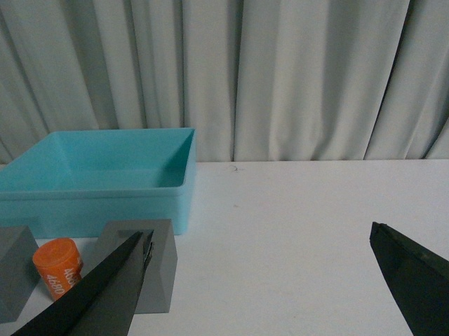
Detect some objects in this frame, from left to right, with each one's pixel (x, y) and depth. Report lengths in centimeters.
gray rectangular block: [19, 276]; 36.1 cm
orange pill bottle: [58, 262]; 32.8 cm
gray rectangular block: [157, 288]; 32.8 cm

